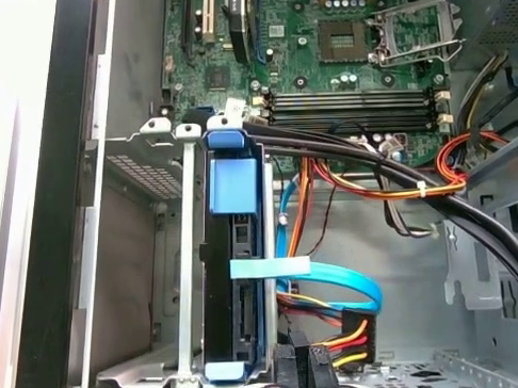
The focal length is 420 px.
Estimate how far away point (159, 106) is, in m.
0.356
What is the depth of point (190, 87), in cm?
36.4
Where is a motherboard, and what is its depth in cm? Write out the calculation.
Position in the image: (292, 31)
Opposite edges: (164, 35), (449, 52)
Span in pixels = √((449 − 164)² + (52 − 35)²) = 286 px
Real span ≈ 24.8 cm
Depth = focal length × real span ÷ span in pixels = 420 × 24.8 ÷ 286 = 36.4 cm
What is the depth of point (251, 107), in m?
0.357
